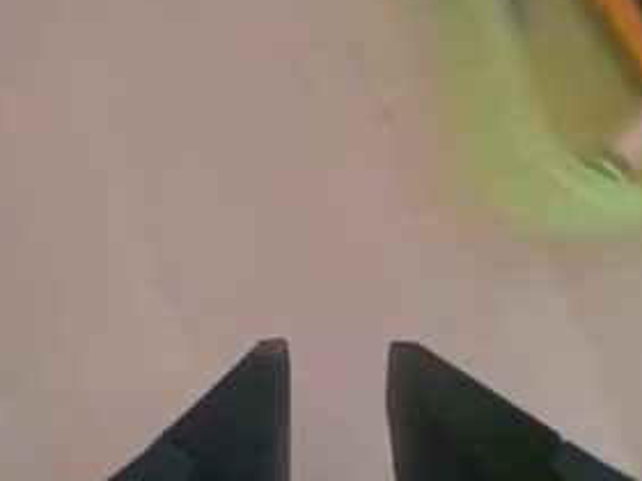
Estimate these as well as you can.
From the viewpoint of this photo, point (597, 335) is 18 cm away.
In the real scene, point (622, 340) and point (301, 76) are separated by 10 cm, point to point.
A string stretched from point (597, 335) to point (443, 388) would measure 11 cm.
